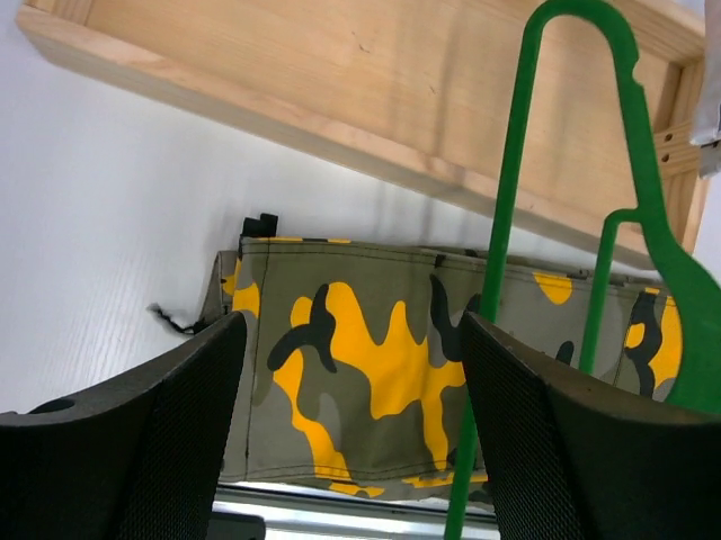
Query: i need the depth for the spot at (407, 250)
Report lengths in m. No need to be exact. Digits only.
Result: 0.36
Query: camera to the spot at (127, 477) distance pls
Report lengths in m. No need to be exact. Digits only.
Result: 0.07
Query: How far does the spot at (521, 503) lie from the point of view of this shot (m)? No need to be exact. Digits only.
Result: 0.10
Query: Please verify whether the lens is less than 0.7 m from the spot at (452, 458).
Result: yes
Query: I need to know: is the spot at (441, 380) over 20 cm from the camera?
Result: yes
